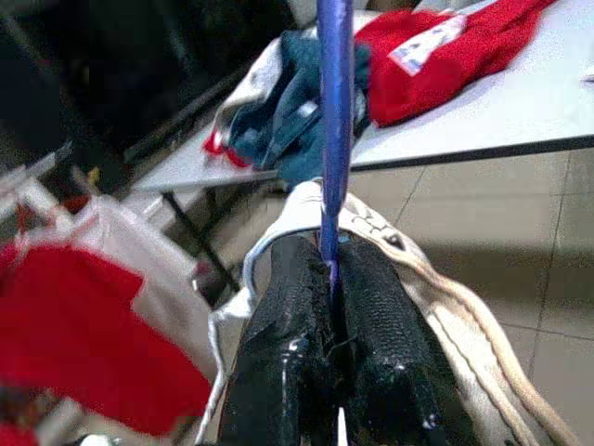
> What margin of depth does point (285, 75) have over point (378, 152)? Answer in mm.
It's 116mm farther away.
> What's the depth to point (542, 320)? Answer in mm.
Looks like 965mm.
> Roughly how far is point (378, 152) from point (285, 75) in the actual scene? Answer in mm.
That's roughly 234mm.
> What's the depth to point (226, 131)? Answer in mm.
Point (226, 131) sits about 695mm away.
> From the camera's viewpoint, is point (376, 134) closer in than point (260, 160)? True or false?
True
